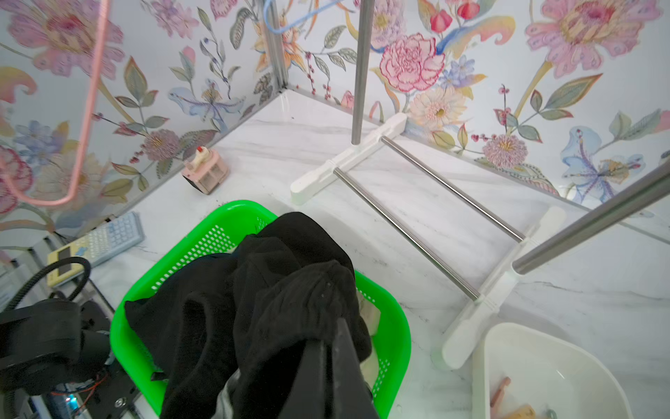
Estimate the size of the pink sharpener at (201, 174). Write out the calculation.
Actual size ~ 8.7 cm
Edge pixels: (192, 185), (218, 154)
Size in the image = sqrt((218 - 192)**2 + (185 - 154)**2) = 40 px
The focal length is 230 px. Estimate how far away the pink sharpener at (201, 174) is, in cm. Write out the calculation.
Distance from the camera = focal length * actual size / size in the image = 230 * 8.7 / 40 = 50.0 cm
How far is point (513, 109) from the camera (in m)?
0.519
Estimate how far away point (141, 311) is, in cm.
30.3
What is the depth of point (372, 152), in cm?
61.5
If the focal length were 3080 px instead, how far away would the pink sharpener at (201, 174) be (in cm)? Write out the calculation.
Distance from the camera = focal length * actual size / size in the image = 3080 * 8.7 / 40 = 669.9 cm
